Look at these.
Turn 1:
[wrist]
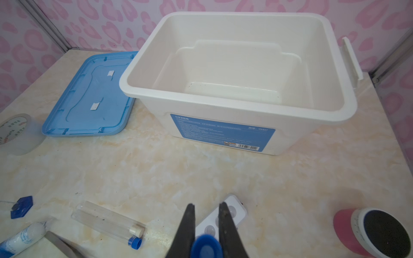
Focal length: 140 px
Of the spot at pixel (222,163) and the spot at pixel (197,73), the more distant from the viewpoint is the spot at pixel (197,73).
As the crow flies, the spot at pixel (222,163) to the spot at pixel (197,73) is 0.253 m.
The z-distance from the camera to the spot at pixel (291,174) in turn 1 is 0.302 m.
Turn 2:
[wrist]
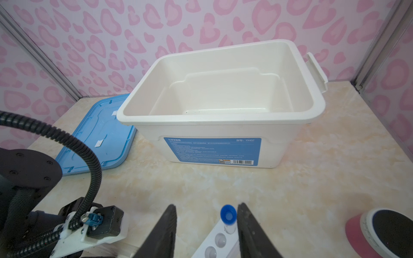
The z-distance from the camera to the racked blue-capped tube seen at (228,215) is 0.140 m.
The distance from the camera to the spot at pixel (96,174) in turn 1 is 0.340 m.
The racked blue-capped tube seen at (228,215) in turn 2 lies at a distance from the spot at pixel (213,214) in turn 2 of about 0.166 m.
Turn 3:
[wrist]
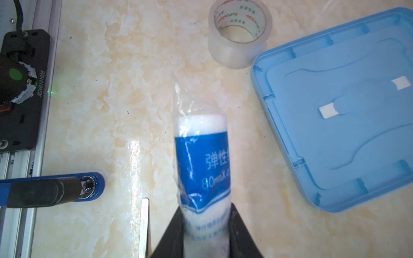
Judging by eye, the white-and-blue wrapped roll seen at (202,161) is 0.068 m from the camera.
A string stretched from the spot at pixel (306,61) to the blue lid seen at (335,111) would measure 0.093 m.
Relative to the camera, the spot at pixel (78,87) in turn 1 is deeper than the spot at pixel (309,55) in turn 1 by 0.207 m.
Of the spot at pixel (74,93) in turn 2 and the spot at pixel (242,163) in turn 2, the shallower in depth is the spot at pixel (242,163) in turn 2.
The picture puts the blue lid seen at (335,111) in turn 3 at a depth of 0.230 m.
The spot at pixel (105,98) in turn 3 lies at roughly 0.241 m from the camera.
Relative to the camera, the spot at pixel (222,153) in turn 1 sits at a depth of 0.338 m.
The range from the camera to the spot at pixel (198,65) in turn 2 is 0.384 m.
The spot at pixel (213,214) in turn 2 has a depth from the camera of 0.286 m.
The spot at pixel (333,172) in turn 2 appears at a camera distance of 0.292 m.
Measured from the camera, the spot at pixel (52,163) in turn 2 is 0.190 m away.
